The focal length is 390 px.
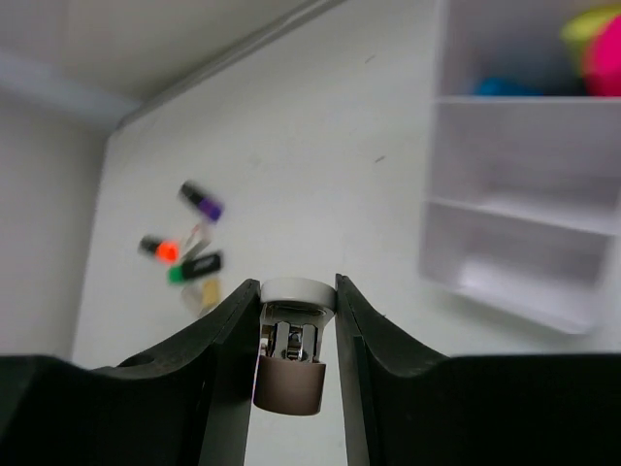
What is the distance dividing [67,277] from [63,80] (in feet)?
1.338

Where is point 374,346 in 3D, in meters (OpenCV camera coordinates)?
(0.013, 0.023, 0.081)

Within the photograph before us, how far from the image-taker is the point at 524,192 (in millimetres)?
261

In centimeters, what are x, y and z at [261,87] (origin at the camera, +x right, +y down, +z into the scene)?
(-6.7, -19.3, 50.1)

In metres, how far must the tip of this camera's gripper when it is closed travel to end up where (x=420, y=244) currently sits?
0.110

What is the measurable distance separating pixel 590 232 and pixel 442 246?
0.303ft

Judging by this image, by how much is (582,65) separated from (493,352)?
7.43 inches

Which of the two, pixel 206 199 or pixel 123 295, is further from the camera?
pixel 123 295

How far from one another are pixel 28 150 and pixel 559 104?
93.5 centimetres

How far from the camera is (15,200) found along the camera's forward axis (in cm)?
75.1

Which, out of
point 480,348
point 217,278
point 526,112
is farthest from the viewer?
point 217,278

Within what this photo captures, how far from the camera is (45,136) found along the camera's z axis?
2.652ft

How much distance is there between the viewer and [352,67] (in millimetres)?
402

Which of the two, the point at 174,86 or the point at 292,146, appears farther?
the point at 174,86

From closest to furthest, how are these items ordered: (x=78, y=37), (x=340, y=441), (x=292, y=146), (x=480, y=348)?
1. (x=480, y=348)
2. (x=340, y=441)
3. (x=292, y=146)
4. (x=78, y=37)

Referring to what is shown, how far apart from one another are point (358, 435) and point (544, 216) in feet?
0.758

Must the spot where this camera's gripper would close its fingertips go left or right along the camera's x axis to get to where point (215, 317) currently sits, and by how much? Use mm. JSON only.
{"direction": "left", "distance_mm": 20}

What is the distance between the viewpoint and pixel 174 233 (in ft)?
1.897

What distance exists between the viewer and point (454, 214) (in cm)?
22.1

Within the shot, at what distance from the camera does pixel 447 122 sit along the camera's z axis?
21.7cm

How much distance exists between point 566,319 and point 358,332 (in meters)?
0.217

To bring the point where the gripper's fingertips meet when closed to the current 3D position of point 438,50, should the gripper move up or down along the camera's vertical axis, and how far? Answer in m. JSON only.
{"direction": "up", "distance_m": 0.116}

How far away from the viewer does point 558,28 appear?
0.183 meters

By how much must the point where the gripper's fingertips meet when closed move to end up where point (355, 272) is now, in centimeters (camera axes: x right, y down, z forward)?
(4.5, 1.5, 20.6)

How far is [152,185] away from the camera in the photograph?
0.656 m

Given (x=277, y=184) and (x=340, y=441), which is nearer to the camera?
(x=340, y=441)

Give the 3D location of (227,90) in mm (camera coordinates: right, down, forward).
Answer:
(-123, -210, 553)
